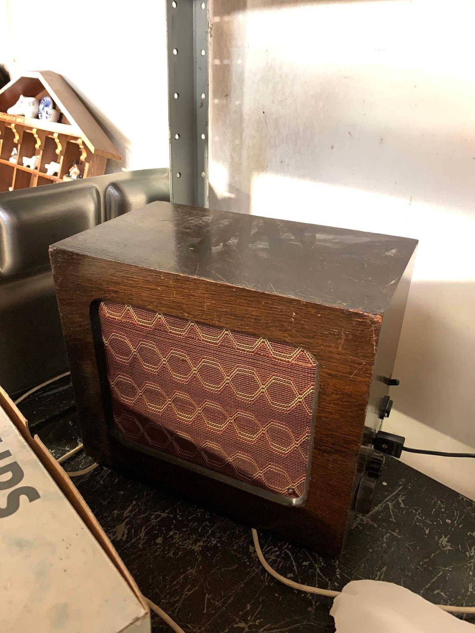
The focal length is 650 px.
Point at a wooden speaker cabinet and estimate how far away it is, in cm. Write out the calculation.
Location: (235, 359)
Edges: (52, 247), (379, 460)
Size in the image = √((379 − 52)² + (460 − 247)²) = 390 px
Actual size ≈ 39.2 cm
Distance from the camera = focal length × actual size / size in the image = 650 × 39.2 / 390 = 65.3 cm
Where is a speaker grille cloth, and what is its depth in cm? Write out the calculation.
Location: (211, 396)
Edges: (102, 337), (307, 447)
Size in the image = √((307 − 102)² + (447 − 337)²) = 233 px
Actual size ≈ 23.7 cm
Distance from the camera = focal length × actual size / size in the image = 650 × 23.7 / 233 = 66.1 cm
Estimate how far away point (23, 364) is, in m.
0.915
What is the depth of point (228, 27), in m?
0.873
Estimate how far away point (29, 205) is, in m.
0.862
